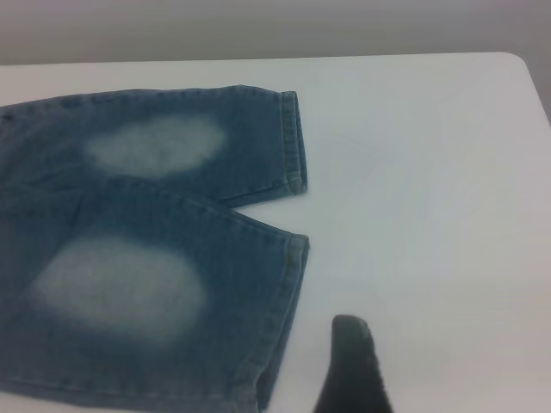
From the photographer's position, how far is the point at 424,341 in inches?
18.05

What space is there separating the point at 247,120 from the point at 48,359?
1.170 ft

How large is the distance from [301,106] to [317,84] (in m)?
0.05

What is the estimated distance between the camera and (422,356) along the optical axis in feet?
1.48

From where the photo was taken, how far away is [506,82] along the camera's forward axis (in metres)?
0.68

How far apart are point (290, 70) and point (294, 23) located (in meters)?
0.10

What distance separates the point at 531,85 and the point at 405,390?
449mm

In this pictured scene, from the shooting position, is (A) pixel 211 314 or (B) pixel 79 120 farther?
(B) pixel 79 120

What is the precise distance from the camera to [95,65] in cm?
77.4

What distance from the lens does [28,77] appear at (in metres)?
0.76

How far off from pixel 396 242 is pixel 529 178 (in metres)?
0.17

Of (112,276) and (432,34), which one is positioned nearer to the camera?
(112,276)

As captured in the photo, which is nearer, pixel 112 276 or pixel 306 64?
pixel 112 276

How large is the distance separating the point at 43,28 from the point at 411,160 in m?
0.59

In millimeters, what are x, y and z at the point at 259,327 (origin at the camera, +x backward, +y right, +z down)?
(-473, -10, 105)

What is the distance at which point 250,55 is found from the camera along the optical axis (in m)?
0.82

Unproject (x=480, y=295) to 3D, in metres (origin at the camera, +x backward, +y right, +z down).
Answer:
(-0.484, 0.192, 0.077)

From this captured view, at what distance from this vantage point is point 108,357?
0.46m

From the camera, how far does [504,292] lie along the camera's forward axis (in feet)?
1.59

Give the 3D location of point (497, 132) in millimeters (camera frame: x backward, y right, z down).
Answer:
(-618, 265, -92)

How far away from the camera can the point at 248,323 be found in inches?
18.75
